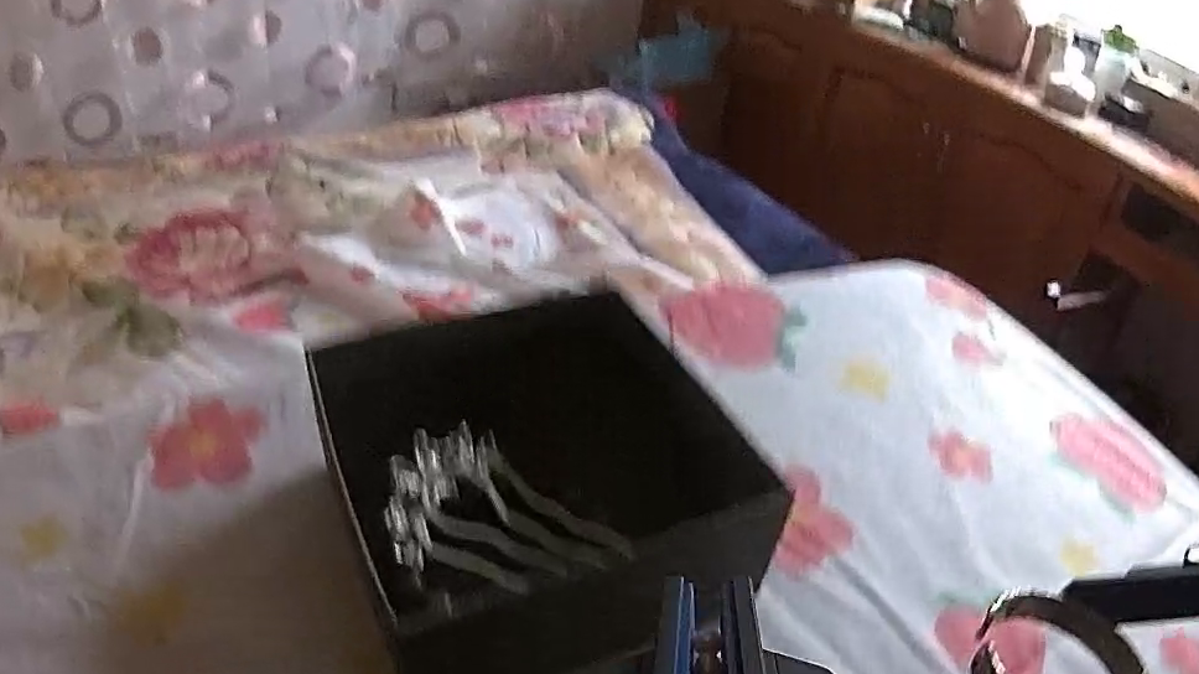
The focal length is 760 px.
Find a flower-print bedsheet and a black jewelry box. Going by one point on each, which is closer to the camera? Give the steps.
Flower-print bedsheet: pixel (99, 649), depth ≈ 18.7 cm
Black jewelry box: pixel (574, 387), depth ≈ 30.8 cm
Depths: 18.7 < 30.8
Closer to the camera: flower-print bedsheet
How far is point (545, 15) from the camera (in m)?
1.874
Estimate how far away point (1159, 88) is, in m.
1.342
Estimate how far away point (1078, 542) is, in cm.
32.4
